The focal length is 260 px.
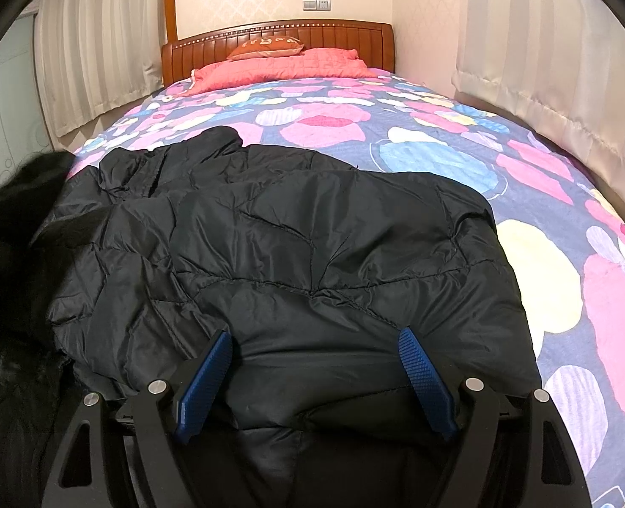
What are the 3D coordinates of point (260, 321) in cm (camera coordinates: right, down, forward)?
(-2.3, 2.9, 10.9)

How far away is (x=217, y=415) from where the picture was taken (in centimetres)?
8.5

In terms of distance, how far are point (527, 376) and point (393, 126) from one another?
376 mm

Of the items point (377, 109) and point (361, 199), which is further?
point (377, 109)

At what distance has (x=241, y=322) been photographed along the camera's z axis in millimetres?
110

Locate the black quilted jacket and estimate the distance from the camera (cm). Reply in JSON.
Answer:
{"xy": [295, 253], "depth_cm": 13.4}

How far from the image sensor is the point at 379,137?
0.314 meters

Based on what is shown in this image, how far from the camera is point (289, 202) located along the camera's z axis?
15.5 cm

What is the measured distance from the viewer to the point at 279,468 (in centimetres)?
7.1

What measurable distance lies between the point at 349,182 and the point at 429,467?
155 mm

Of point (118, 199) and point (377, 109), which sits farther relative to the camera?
point (377, 109)

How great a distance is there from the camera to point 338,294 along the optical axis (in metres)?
0.119

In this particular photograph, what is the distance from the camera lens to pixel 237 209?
159 millimetres

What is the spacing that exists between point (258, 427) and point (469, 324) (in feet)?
0.324

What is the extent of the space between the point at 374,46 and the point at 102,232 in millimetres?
1685

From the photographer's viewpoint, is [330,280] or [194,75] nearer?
[330,280]

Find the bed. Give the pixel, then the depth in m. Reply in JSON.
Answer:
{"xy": [439, 151], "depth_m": 0.284}

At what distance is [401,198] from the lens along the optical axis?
14.5 centimetres

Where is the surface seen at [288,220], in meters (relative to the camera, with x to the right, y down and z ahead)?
(-0.014, -0.019, 0.150)
